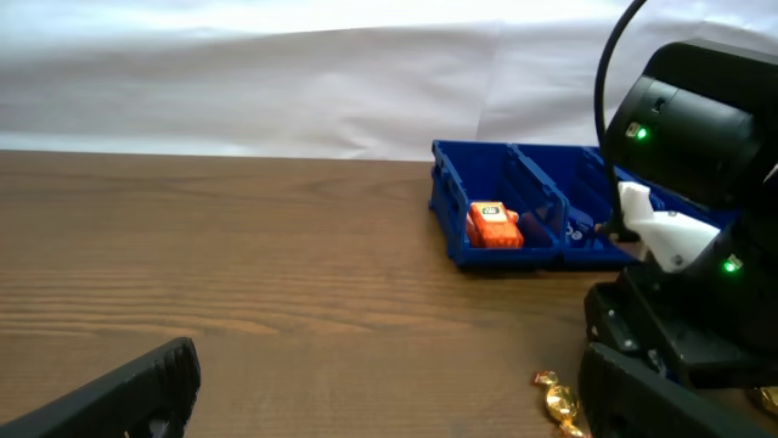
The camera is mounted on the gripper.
the gold wrapper at <561, 399> alignment move from the tool axis: 0.116 m right / 0.156 m down
the blue three-compartment tray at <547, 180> horizontal side vs hand: Right
the gold wrapper at <561, 399> range from camera: 0.269 m
gripper advance to level with the blue three-compartment tray: 0.316 m
